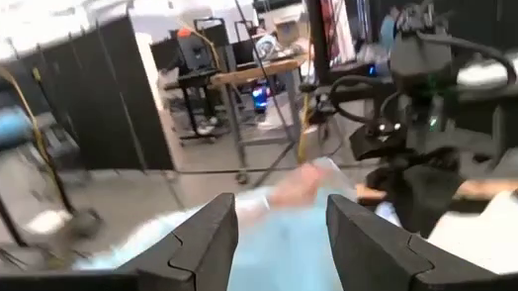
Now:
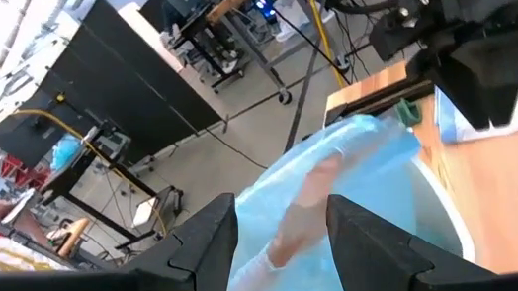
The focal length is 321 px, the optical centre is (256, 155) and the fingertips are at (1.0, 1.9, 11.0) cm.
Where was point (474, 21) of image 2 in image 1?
[423, 154]
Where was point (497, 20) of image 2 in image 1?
[440, 159]
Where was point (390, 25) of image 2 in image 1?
[370, 132]
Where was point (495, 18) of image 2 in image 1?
[439, 157]
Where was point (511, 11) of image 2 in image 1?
[450, 156]
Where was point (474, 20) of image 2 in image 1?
[425, 153]
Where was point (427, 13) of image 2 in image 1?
[396, 136]
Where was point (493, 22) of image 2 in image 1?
[437, 160]
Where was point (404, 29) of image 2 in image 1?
[378, 140]
